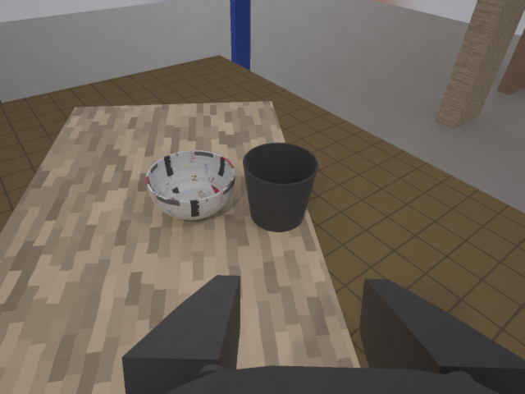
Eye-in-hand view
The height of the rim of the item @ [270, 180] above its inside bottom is 0.067 meters.
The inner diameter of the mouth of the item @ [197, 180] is 0.090 meters.
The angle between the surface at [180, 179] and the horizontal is 53°.
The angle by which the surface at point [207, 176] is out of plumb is 36°.
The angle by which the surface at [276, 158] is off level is 83°.
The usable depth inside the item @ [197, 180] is 0.042 meters.
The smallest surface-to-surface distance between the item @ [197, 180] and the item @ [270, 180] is 0.012 meters.
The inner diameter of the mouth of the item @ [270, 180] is 0.074 meters.
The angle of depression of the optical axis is 39°.
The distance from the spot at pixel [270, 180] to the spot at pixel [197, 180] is 0.089 meters.
